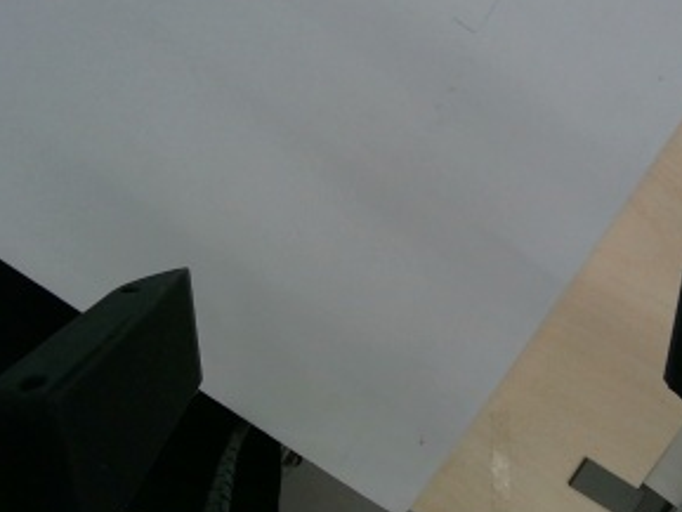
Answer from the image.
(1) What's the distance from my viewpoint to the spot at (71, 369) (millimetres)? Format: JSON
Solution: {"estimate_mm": 64}
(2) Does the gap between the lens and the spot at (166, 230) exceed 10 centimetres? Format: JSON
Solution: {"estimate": true}
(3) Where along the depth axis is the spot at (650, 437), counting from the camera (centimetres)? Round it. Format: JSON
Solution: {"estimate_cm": 33}
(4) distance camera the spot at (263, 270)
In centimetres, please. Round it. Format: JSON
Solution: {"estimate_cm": 32}
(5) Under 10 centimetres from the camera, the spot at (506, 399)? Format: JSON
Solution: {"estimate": false}
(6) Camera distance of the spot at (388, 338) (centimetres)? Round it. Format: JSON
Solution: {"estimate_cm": 31}
